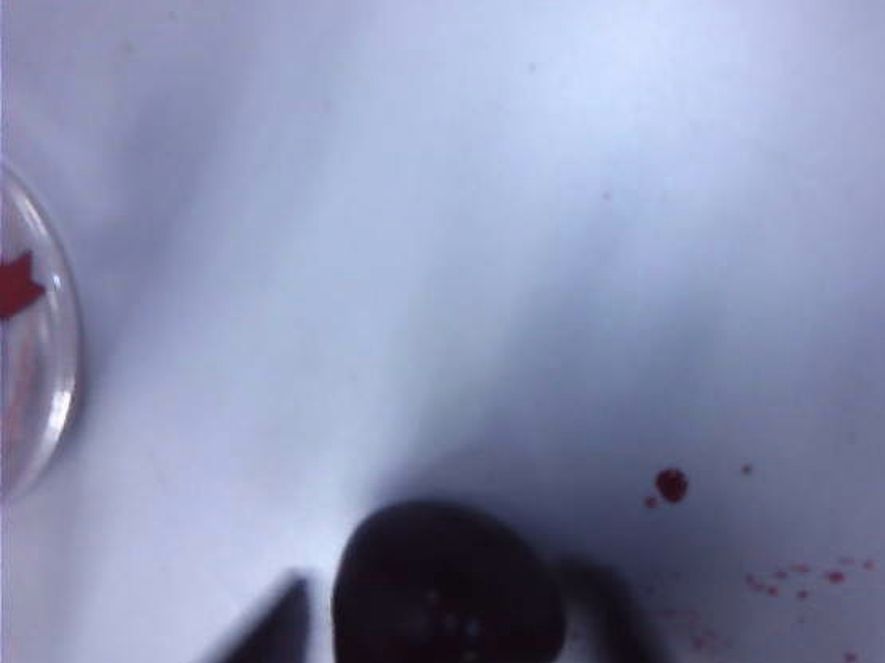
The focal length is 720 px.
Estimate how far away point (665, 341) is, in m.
0.105
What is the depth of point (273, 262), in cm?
11.7
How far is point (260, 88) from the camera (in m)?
0.116
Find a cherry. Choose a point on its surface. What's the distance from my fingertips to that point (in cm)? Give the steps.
Where the fingertips would meet: pixel (451, 571), depth ≈ 9.6 cm
Cherry: pixel (448, 590), depth ≈ 9.0 cm
Ahead = object depth − fingertip depth = 9.0 − 9.6 = -0.6 cm
Right of the fingertips ≈ 0.0 cm
Down from the fingertips ≈ 0.0 cm
Total distance = √(ahead² + right² + down²) = √((-0.6)² + 0.0² + 0.0²) = 0.6 cm
